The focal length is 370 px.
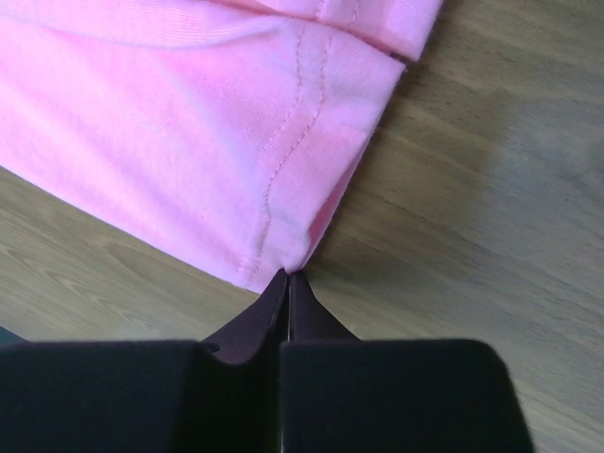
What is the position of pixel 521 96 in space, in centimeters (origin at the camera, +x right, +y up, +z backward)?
(4.9, 3.0, -8.3)

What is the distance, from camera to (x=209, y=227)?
14.3 cm

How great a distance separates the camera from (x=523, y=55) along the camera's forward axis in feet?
0.255

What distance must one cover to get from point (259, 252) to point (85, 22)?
8.9cm

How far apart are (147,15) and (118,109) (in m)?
0.038

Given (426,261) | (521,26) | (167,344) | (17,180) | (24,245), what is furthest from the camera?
(24,245)

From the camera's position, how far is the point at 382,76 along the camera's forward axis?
0.084 meters

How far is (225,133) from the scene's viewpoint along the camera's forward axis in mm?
111

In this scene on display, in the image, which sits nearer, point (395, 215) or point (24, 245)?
point (395, 215)

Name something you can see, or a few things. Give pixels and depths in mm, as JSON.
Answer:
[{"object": "stitched hem", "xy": [283, 179], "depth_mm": 110}]

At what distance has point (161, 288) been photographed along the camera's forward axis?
0.201m

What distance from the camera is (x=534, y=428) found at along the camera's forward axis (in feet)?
0.535

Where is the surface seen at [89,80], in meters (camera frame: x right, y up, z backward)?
(-0.070, 0.049, -0.121)

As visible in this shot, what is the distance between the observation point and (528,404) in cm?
15.3

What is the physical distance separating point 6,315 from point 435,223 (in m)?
0.405

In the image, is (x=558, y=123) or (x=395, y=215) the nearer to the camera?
(x=558, y=123)

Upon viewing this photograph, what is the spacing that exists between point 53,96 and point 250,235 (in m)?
0.085

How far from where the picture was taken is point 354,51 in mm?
83
